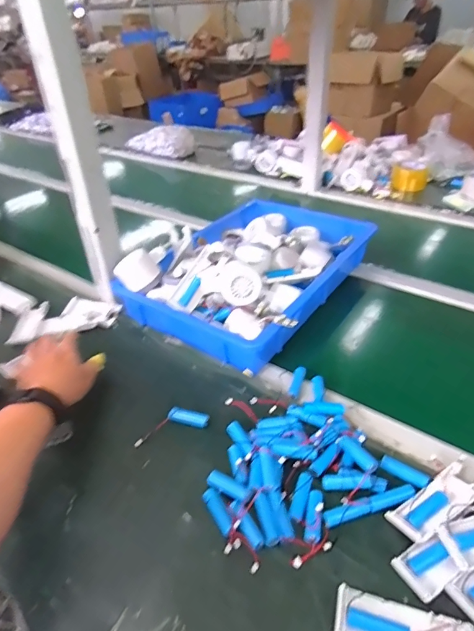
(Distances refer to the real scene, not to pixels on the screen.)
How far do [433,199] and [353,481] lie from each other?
922 millimetres

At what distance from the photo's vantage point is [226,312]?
1.984 ft

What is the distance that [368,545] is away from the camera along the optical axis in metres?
0.399

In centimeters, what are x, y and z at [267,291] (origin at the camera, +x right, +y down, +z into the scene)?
(4.8, -3.8, 63.7)

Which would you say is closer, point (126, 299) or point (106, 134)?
point (126, 299)

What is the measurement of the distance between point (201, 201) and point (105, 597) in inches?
54.17

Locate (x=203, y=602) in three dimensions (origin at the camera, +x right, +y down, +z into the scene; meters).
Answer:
(-0.030, 0.255, 0.365)

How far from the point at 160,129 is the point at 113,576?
1353 mm

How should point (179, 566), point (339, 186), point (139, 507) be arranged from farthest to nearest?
point (339, 186) → point (139, 507) → point (179, 566)

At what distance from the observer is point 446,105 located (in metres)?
2.345

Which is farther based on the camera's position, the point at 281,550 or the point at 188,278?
the point at 188,278

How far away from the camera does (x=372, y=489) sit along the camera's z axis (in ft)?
1.390

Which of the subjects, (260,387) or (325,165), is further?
(325,165)

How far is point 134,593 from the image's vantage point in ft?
1.223

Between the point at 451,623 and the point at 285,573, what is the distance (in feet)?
0.455

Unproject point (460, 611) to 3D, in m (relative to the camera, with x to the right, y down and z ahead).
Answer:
(0.190, 0.252, 0.349)

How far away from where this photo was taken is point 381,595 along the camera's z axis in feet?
1.196

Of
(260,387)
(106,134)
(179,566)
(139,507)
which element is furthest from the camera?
(106,134)

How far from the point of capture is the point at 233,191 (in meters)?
1.463

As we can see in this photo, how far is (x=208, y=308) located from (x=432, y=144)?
0.902 m

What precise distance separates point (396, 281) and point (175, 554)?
0.609m

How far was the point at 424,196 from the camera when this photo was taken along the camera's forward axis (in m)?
1.114

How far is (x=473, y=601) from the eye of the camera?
35.1 centimetres
